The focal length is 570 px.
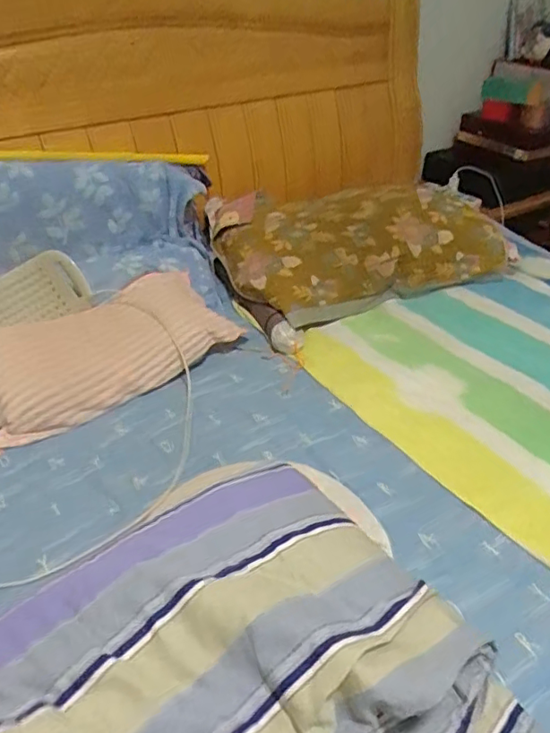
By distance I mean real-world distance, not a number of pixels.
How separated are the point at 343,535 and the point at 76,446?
1.725ft

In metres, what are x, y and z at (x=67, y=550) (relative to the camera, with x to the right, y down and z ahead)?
(-0.307, 0.273, 0.837)

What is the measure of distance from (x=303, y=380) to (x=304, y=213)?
46.5 cm

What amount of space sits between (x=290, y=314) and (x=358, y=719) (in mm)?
807

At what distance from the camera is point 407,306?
54.50 inches

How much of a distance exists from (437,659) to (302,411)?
547 millimetres

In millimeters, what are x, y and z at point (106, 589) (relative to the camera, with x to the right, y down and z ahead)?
(-190, 251, 636)

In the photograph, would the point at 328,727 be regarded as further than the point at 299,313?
No

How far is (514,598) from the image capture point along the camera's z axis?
0.804 meters

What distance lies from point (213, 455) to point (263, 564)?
0.355 m

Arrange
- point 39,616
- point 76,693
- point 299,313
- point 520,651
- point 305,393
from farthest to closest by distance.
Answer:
point 299,313, point 305,393, point 520,651, point 39,616, point 76,693

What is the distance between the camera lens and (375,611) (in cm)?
63.6

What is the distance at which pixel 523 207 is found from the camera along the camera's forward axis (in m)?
2.074

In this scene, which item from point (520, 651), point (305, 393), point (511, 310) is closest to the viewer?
point (520, 651)

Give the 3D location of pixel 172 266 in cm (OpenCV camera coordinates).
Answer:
(-23.1, -22.5, 127.5)

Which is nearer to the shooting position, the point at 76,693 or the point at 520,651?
the point at 76,693

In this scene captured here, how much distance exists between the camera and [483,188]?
1.960 metres

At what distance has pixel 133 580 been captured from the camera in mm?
638

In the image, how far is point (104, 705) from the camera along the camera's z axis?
0.553 m

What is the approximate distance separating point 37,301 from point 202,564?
28.58 inches

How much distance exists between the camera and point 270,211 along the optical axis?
1410 millimetres

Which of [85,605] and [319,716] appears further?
[85,605]

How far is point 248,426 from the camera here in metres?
1.054
